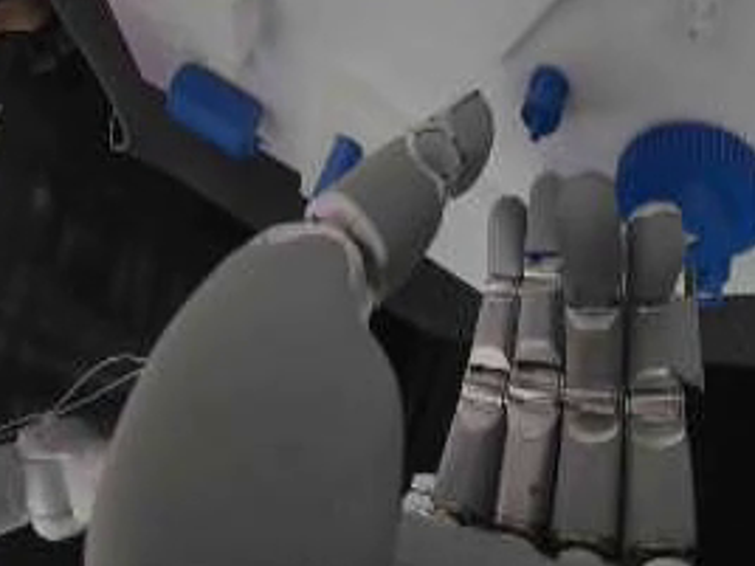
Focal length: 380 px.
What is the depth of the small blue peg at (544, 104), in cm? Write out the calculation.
Actual span ≈ 2.2 cm
Edge pixels: (535, 140), (554, 66)
Span in pixels = sqrt((554 - 535)^2 + (140 - 66)^2) = 76 px
Depth = focal length * actual span / span in pixels = 380 * 2.2 / 76 = 11.0 cm
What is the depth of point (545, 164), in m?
0.161
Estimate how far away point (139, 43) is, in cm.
21.0
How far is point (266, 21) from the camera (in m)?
0.153
